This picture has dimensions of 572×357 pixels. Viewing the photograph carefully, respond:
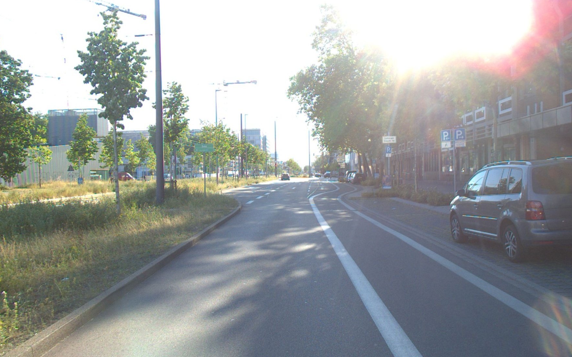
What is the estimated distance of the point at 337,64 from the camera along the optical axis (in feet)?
158

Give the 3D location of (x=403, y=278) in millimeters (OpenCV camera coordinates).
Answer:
(1748, 1426, 7831)

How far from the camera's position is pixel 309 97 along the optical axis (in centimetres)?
4922

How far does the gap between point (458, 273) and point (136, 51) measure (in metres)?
11.8

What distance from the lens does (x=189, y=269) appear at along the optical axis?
8487 mm

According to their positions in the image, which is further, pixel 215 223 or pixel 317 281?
pixel 215 223

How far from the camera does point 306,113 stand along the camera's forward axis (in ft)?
172

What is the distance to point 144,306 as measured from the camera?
6115 millimetres

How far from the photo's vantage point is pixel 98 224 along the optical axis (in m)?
13.8

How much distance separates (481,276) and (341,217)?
10.9 meters

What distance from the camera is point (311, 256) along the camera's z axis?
9886mm

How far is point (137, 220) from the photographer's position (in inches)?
608

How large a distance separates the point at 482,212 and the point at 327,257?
3.20 meters

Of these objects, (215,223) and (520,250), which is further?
(215,223)

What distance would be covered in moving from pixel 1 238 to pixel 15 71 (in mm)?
60347

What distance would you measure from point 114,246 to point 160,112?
13986 millimetres

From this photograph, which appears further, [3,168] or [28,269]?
[3,168]

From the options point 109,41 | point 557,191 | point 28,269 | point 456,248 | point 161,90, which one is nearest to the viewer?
point 28,269

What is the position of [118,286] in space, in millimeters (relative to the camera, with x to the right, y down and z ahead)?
(-2083, 1292, 6597)

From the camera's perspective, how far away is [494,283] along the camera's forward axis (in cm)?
751

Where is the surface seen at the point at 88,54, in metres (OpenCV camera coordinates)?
(-5.67, -3.40, 15.17)

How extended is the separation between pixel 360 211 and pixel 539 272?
14397mm

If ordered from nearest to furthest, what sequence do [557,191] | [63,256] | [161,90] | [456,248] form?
[557,191], [63,256], [456,248], [161,90]
